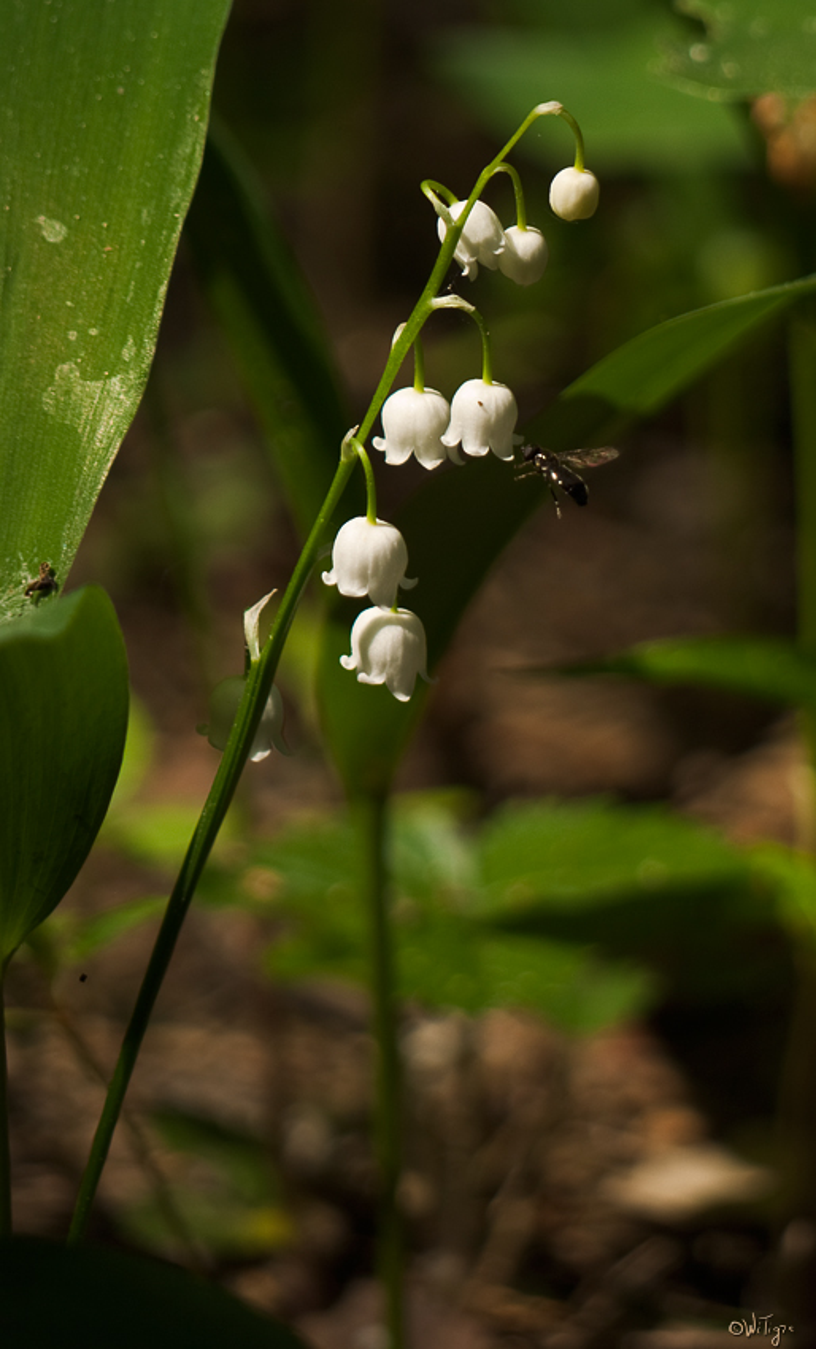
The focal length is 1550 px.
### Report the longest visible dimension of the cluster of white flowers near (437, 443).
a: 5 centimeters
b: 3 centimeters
a

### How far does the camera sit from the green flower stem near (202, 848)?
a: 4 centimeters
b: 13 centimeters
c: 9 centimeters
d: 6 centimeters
b

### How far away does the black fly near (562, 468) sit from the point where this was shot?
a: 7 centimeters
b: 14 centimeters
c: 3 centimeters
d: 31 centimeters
b

